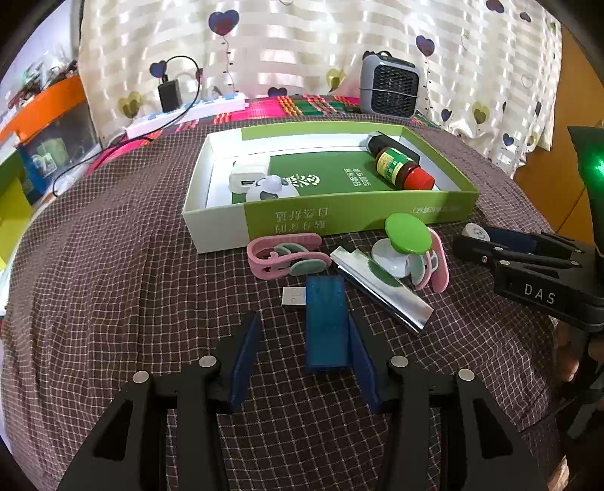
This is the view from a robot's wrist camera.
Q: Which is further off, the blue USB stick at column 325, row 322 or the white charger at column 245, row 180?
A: The white charger is the farther one.
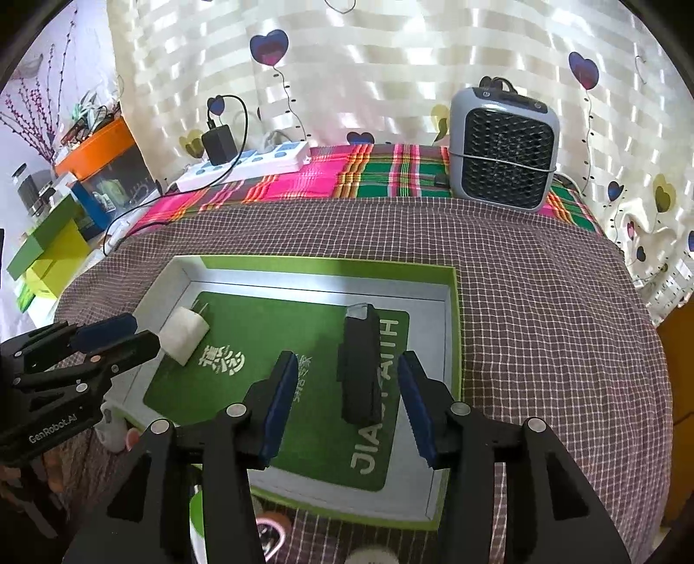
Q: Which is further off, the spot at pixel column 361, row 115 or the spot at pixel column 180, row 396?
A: The spot at pixel column 361, row 115 is the farther one.
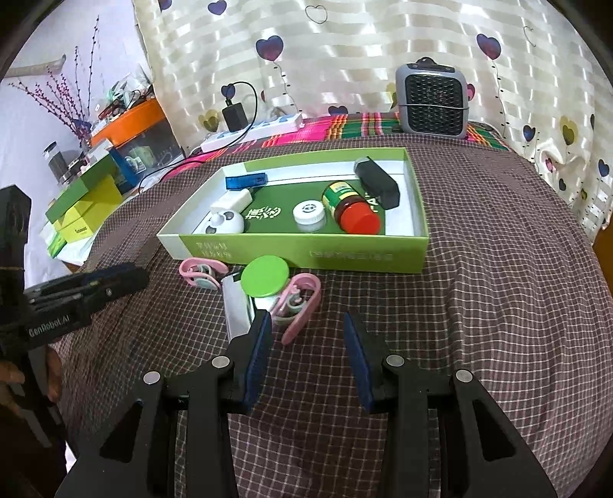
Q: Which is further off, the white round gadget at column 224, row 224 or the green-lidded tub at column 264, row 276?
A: The white round gadget is the farther one.
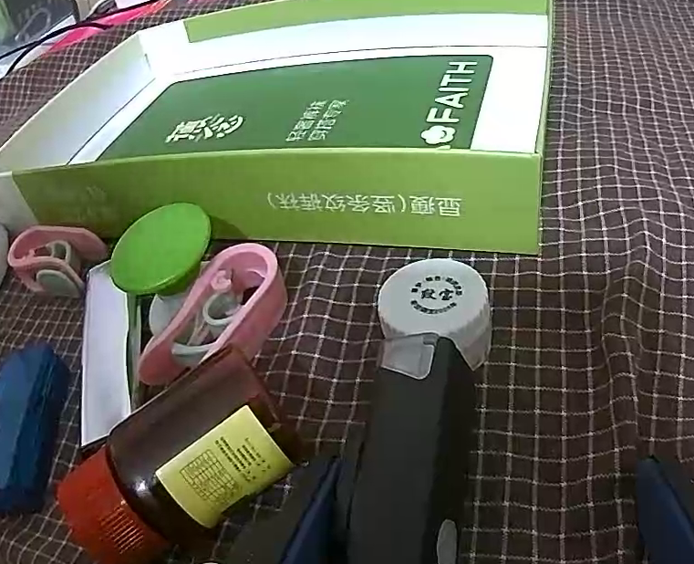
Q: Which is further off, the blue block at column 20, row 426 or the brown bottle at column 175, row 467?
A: The blue block is the farther one.
